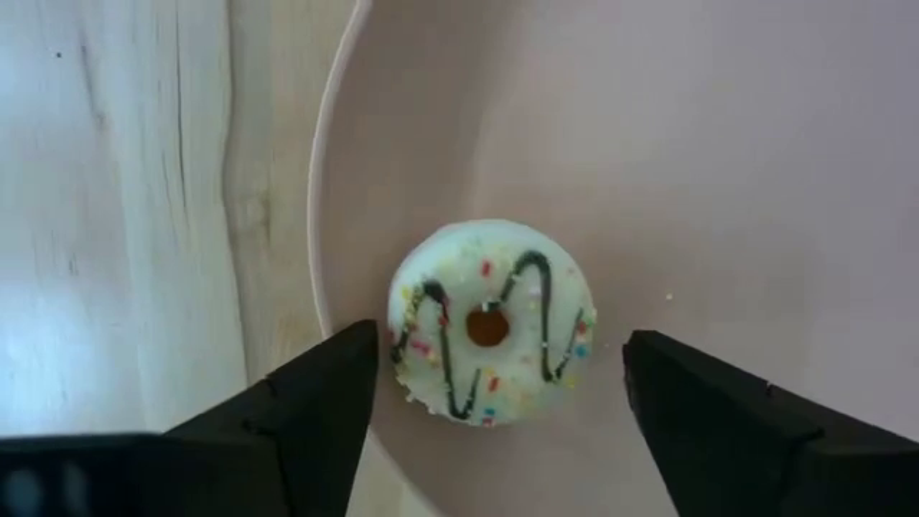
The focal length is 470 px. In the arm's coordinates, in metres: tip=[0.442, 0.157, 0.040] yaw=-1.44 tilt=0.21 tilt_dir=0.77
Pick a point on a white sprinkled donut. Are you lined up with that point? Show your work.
White sprinkled donut: at (491, 339)
Where the gripper would land: (506, 344)
Gap right in the picture: about -0.002 m
Gap up in the picture: about 0.006 m
Picture right, in the arm's axes = (cos(yaw), sin(yaw)) = (cos(-1.44), sin(-1.44)) = (0.130, -0.991)
Picture up, in the arm's axes = (-sin(yaw), cos(yaw)) = (0.991, 0.130)
Move = gap right * picture right + gap up * picture up = -0.002 * (0.130, -0.991) + 0.006 * (0.991, 0.130) = (0.006, 0.003) m
Target = tip + move = (0.442, 0.157) + (0.006, 0.003) = (0.448, 0.160) m
Length of the move = sqrt(0.006^2 + 0.003^2) = 0.007 m
Lined up (within 0.02 m)? 0.007 < 0.02, so yes
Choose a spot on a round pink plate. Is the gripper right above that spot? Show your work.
Round pink plate: at (718, 173)
Where the gripper would land: (506, 344)
Gap right in the picture: about 0.046 m
Gap up in the picture: about 0.038 m
Picture right, in the arm's axes = (cos(yaw), sin(yaw)) = (cos(-1.44), sin(-1.44)) = (0.130, -0.991)
Picture up, in the arm's axes = (-sin(yaw), cos(yaw)) = (0.991, 0.130)
Move = gap right * picture right + gap up * picture up = 0.046 * (0.130, -0.991) + 0.038 * (0.991, 0.130) = (0.044, -0.041) m
Target = tip + move = (0.442, 0.157) + (0.044, -0.041) = (0.486, 0.116) m
Length of the move = sqrt(0.044^2 + (-0.041)^2) = 0.060 m
Lined up (within 0.02 m)? 0.060 >= 0.02, so no
